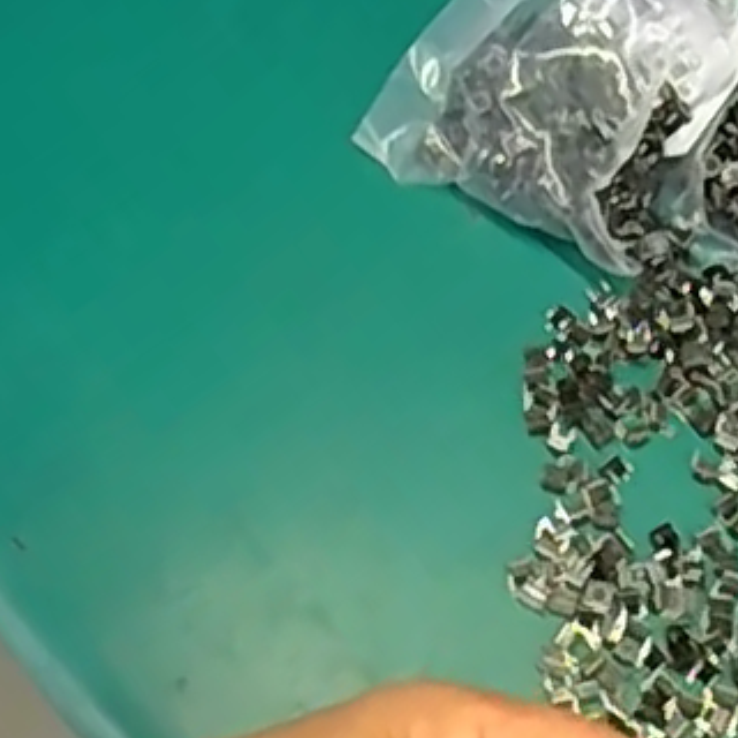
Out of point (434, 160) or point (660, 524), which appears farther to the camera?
point (434, 160)

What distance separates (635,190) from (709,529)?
0.301ft

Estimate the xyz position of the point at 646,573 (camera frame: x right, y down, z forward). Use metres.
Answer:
(0.067, 0.049, 0.311)

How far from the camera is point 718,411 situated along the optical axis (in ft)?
1.071

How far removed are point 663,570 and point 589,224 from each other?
9.0cm

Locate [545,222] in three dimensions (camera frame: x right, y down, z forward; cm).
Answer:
(4.7, -3.9, 34.4)

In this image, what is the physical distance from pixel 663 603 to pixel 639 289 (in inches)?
3.25

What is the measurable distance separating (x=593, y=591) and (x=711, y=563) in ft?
0.096

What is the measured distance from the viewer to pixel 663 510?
319 millimetres

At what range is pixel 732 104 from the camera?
33.8cm

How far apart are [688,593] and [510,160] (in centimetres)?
12.2

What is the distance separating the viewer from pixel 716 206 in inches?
13.51

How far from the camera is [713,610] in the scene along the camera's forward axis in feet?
1.008

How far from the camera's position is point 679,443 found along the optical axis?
326 millimetres

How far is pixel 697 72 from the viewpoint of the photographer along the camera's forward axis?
1.138 ft

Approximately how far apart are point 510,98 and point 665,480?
0.107 meters

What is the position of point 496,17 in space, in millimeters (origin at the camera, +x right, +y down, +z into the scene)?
(34, -94, 345)

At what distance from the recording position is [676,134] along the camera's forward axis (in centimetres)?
34.5

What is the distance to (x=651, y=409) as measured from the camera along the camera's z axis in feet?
1.083
